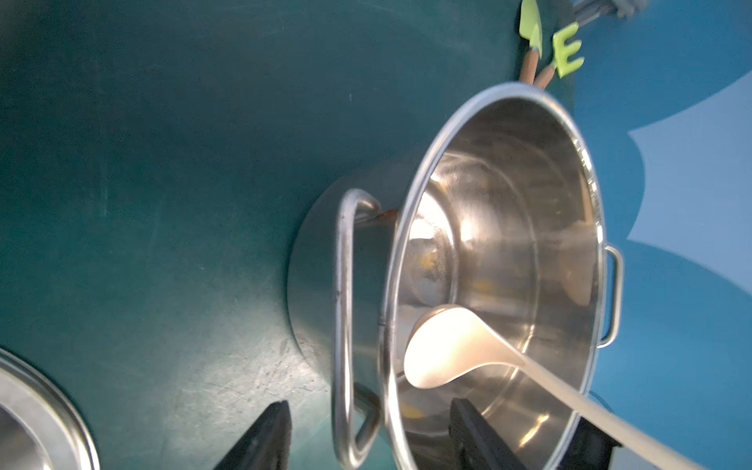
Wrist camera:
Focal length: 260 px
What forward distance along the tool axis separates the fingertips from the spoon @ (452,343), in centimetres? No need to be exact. Approx. 10 cm.
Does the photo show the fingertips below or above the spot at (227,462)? Above.
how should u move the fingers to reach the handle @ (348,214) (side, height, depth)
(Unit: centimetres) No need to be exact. 1 cm left, 5 cm up, 3 cm forward.
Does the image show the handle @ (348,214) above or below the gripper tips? Above.
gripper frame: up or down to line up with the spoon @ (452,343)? Down.
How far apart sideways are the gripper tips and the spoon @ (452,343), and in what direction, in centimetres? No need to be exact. 7 cm right.
